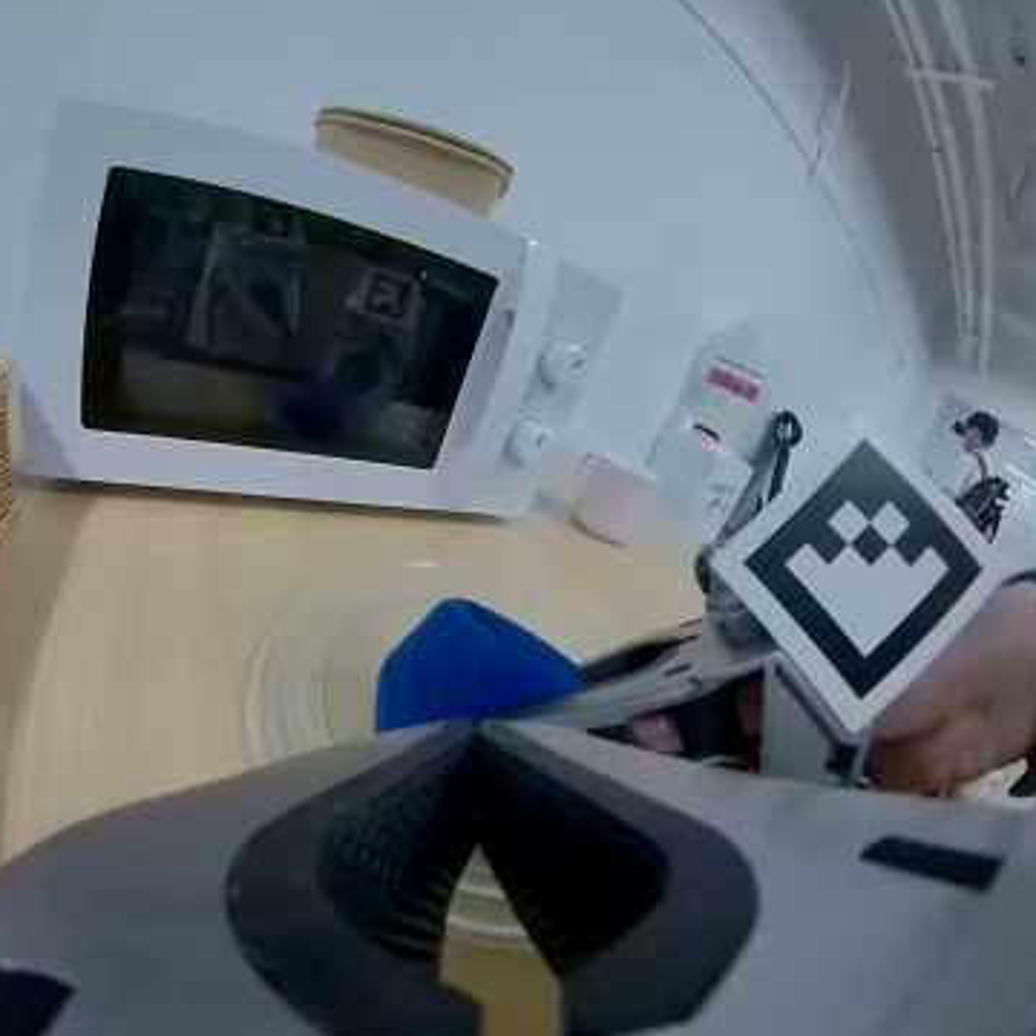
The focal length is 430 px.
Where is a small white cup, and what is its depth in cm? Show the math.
Location: (617, 496)
Endpoints: (577, 488), (654, 513)
Apparent size = √((654 − 577)² + (513 − 488)²) = 81 px
Actual size ≈ 9.9 cm
Depth = focal length × actual size / apparent size = 430 × 9.9 / 81 = 52.6 cm
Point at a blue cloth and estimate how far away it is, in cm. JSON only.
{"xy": [461, 663], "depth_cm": 18.0}
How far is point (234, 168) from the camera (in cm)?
20.3
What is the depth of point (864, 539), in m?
0.093
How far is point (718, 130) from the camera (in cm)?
106.0
